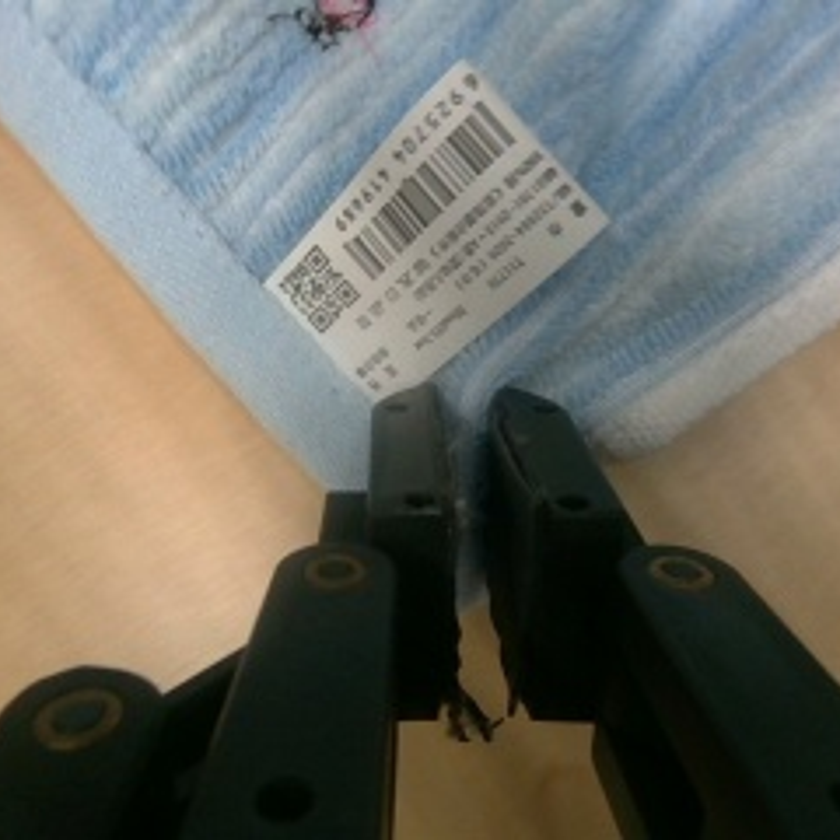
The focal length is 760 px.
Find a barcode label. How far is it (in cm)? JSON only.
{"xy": [435, 239], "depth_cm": 9.8}
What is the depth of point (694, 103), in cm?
9.3
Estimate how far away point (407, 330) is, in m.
0.099
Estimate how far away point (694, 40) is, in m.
0.092
